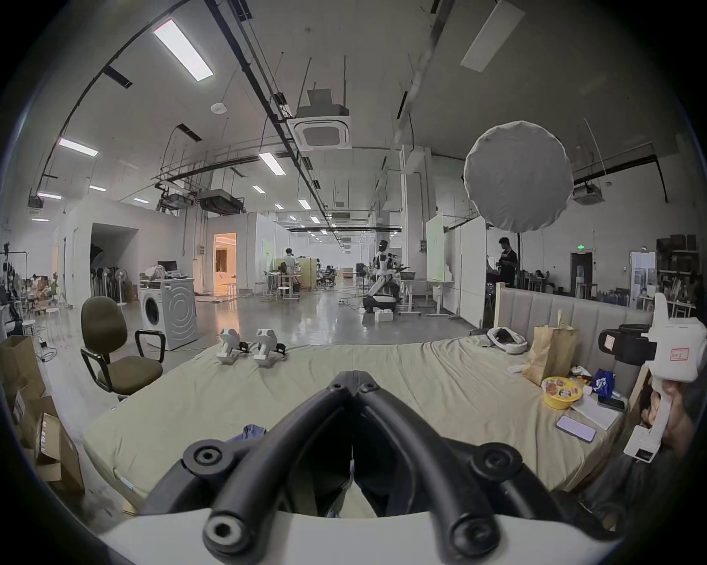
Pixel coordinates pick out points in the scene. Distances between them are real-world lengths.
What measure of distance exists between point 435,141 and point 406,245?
141.80 inches

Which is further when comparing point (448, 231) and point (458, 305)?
point (448, 231)

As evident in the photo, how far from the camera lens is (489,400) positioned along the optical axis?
58.7 cm

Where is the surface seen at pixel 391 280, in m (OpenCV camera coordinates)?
(0.876, -0.075, 4.710)

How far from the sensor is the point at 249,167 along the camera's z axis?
595.1 centimetres

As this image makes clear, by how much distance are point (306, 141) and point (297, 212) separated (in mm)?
4816

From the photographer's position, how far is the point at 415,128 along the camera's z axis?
4851 millimetres

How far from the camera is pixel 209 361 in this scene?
0.884 metres

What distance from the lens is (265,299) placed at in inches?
237.62

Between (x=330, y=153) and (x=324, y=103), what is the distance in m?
2.513

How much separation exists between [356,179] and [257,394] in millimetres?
8357

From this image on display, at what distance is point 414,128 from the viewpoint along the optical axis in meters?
4.828

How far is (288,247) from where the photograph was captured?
25.422 feet

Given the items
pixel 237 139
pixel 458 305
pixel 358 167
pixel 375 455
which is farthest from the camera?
pixel 358 167

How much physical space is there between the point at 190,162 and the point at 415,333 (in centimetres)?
869.1

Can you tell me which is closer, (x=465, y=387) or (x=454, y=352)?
(x=465, y=387)

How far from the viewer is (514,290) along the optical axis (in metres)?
1.128

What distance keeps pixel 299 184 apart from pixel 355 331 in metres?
6.136

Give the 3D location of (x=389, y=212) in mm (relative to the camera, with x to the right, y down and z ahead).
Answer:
(1367, -2693, 7611)

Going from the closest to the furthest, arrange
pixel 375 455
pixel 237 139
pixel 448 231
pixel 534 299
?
1. pixel 375 455
2. pixel 534 299
3. pixel 448 231
4. pixel 237 139

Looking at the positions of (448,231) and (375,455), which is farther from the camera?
(448,231)

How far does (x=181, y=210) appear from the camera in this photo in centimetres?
553.2

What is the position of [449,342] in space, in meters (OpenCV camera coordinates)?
(0.627, 0.384, 1.239)
